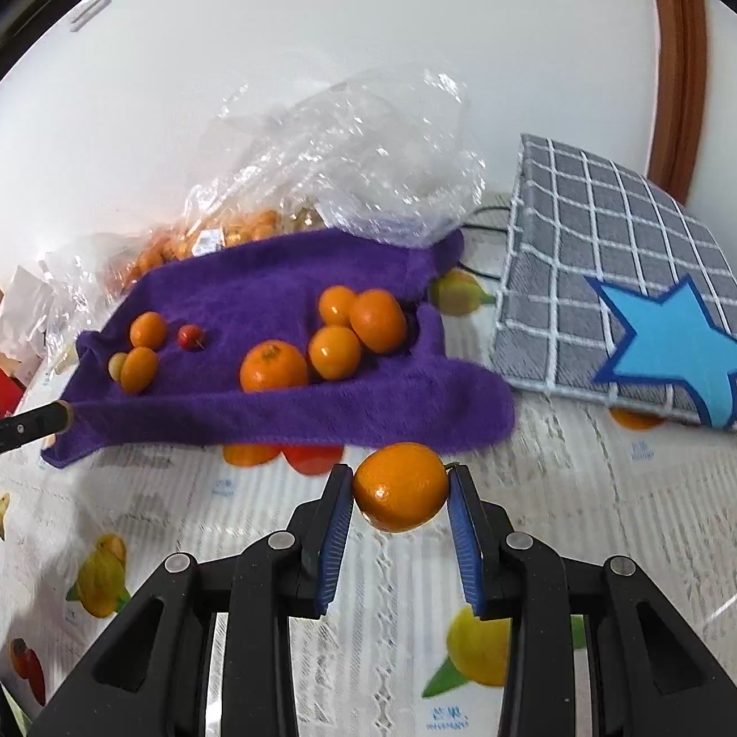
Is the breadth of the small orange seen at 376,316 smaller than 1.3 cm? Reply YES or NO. NO
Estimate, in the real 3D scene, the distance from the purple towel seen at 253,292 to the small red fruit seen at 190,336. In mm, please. Around 82 mm, point to point.
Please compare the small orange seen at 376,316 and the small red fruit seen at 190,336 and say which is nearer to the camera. The small orange.
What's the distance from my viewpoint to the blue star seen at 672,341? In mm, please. Its depth is about 188 mm.
